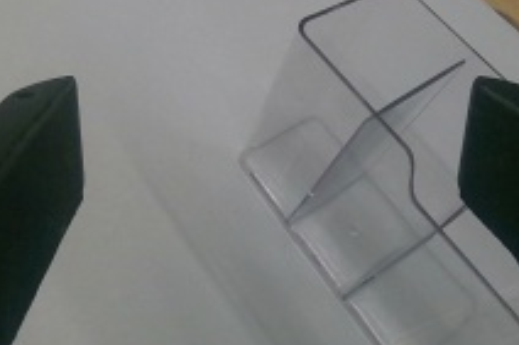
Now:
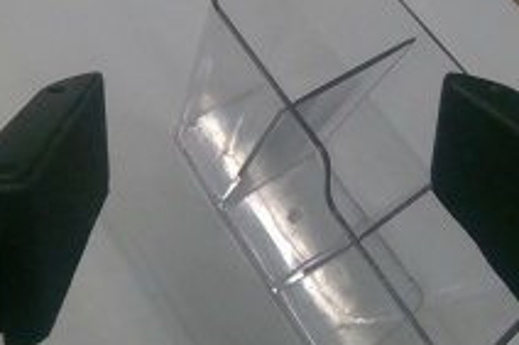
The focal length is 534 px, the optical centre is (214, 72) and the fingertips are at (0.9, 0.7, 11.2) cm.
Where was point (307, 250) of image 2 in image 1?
[374, 257]
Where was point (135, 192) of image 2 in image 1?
[209, 211]
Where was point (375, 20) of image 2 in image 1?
[429, 47]
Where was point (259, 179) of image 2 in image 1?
[326, 196]
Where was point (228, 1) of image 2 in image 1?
[313, 31]
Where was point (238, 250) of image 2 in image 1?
[307, 262]
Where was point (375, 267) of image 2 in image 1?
[442, 266]
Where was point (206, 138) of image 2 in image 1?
[274, 161]
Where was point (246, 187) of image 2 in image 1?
[313, 204]
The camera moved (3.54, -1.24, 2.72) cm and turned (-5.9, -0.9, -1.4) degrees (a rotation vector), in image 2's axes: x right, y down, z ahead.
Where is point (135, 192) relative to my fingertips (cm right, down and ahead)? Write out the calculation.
Match in image 1: (209, 211)
Lens distortion: small
Corrected for the turn = (209, 211) rotated by (5.9, 0.9, 1.4) degrees = (215, 154)
Disparity in x = 215 - 135 = 80 px
Pixels from centre = 215 - 214 = 1 px
Depth = (focal length * move right - pixels from centre * move ahead) / disparity = (534 * 3.54 - 1 * 2.72) / 80 = (1890.36 - 2.72) / 80 = 1887.64 / 80 = 23.6 cm
Right of the camera = (x - centre x) * depth / focal length = (135 - 214) * 23.6 / 534 = -3.5 cm
Down from the camera = (y - centre y) * depth / focal length = (192 - 72) * 23.6 / 534 = 5.3 cm
Offset = (right, down, depth) - fingertips = (-3.5, 5.3, 23.6) - (0.9, 0.7, 11.2) = (-4.4, 4.6, 12.4) cm
Would closing now pinch that exact spot? no
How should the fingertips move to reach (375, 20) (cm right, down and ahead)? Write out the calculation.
Match in image 1: (429, 47)
Lens distortion: small
Corrected for the turn = (429, 47) rotated by (5.9, 0.9, 1.4) degrees = (442, -3)
Disparity in x = 442 - 375 = 67 px
Pixels from centre = 442 - 214 = 228 px
Depth = (focal length * move right - pixels from centre * move ahead) / disparity = (534 * 3.54 - 228 * 2.72) / 67 = (1890.36 - 620.16) / 67 = 1270.2 / 67 = 19.0 cm
Right of the camera = (x - centre x) * depth / focal length = (375 - 214) * 19.0 / 534 = 5.7 cm
Down from the camera = (y - centre y) * depth / focal length = (20 - 72) * 19.0 / 534 = -1.9 cm
Offset = (right, down, depth) - fingertips = (5.7, -1.9, 19.0) - (0.9, 0.7, 11.2) = (4.8, -2.6, 7.8) cm
Would closing now pinch that exact spot? no
